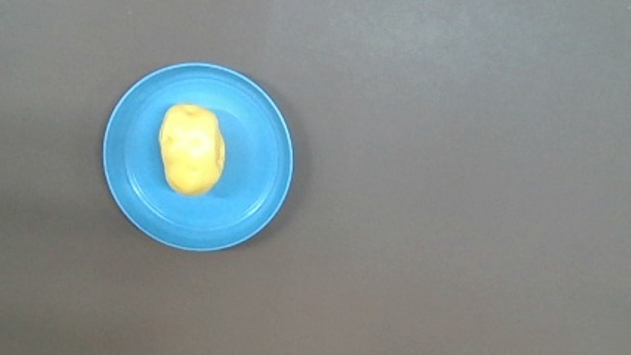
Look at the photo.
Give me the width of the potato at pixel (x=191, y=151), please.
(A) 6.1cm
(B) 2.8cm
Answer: (A) 6.1cm
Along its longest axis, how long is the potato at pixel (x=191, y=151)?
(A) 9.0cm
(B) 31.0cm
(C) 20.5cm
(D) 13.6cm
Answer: (A) 9.0cm
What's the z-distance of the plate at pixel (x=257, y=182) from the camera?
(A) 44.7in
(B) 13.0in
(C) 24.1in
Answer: (C) 24.1in
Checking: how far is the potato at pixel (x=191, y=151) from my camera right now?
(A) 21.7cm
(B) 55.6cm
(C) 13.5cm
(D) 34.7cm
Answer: (B) 55.6cm
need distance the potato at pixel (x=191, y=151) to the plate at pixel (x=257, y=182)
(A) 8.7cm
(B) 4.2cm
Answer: (A) 8.7cm
